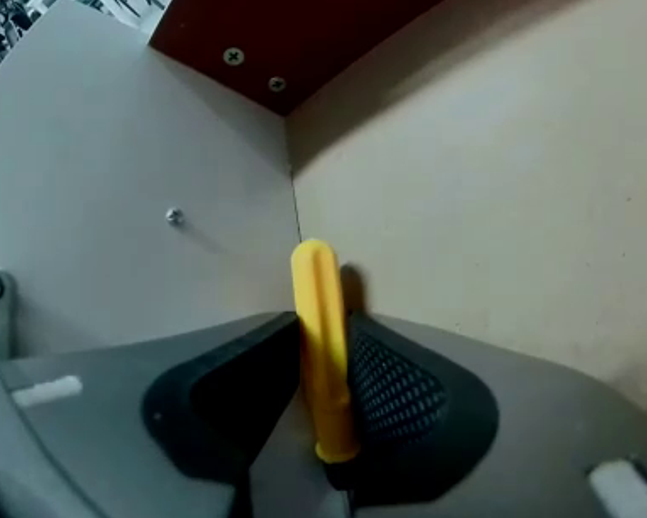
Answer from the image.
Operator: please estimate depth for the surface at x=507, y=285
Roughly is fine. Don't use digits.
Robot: Eight centimetres.
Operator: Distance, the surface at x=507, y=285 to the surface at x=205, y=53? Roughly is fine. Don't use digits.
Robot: Eighteen centimetres.
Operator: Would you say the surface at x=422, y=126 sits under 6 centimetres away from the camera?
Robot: No.
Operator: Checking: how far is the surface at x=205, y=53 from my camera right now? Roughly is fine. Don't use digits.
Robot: Ten centimetres.
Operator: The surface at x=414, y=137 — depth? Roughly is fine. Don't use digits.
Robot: Ten centimetres.
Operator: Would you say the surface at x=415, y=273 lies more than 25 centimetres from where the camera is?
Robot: No.
